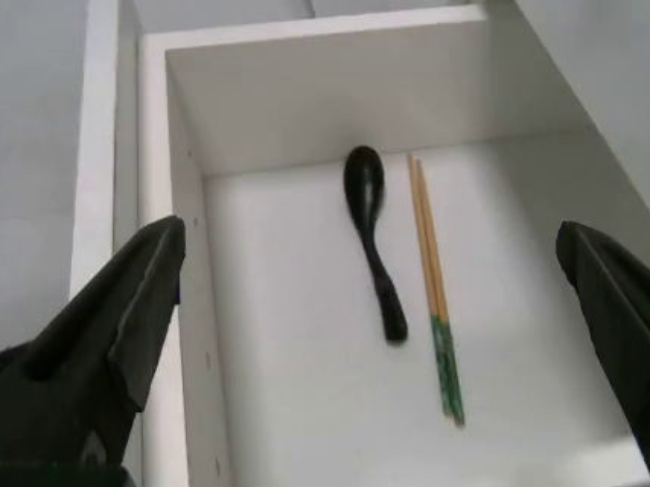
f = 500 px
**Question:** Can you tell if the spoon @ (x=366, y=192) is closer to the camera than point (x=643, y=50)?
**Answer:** Nope.

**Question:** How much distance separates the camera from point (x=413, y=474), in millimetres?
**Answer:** 317 millimetres.

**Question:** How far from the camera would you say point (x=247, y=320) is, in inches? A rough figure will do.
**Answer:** 15 inches.

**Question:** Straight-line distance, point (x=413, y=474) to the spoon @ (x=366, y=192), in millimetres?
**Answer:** 213 millimetres.

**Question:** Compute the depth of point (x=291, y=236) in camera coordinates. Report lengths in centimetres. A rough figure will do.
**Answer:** 41 centimetres.

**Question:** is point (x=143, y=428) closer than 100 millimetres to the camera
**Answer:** Nope.

